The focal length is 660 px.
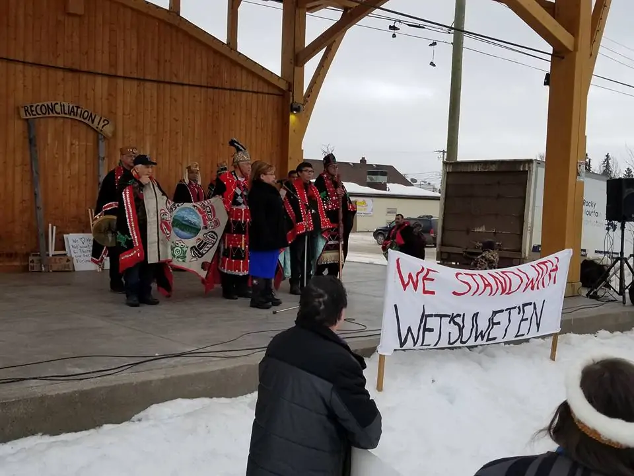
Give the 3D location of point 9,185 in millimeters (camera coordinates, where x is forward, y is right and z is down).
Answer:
(9875, -4573, -781)

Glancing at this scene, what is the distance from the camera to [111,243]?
283 inches

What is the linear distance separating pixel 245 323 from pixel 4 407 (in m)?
2.97

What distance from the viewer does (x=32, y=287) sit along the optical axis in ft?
27.0

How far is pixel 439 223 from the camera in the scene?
15.9 meters

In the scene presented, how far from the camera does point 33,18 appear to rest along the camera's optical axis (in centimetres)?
1001

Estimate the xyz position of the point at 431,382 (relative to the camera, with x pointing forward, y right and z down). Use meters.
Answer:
(5.45, 0.94, 1.19)

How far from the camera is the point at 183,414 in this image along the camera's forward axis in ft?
13.9

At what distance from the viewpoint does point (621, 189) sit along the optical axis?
32.5ft

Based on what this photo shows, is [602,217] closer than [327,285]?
No

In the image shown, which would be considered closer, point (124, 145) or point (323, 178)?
point (323, 178)

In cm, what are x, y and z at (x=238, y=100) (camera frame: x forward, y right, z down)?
(1235, -147, -255)

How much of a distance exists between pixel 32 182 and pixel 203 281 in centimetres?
394

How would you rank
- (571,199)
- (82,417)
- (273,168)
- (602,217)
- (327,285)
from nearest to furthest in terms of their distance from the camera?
(327,285), (82,417), (273,168), (571,199), (602,217)

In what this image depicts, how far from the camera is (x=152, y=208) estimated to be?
23.5ft

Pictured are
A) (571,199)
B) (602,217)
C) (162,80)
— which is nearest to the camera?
(571,199)

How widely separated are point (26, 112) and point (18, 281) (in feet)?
8.88

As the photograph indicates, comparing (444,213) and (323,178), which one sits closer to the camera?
(323,178)

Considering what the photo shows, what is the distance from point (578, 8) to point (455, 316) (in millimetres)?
6050

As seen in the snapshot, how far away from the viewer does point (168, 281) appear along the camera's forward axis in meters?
7.55

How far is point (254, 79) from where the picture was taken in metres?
12.5

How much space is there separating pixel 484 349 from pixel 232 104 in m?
7.48

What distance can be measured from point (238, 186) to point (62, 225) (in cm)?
420
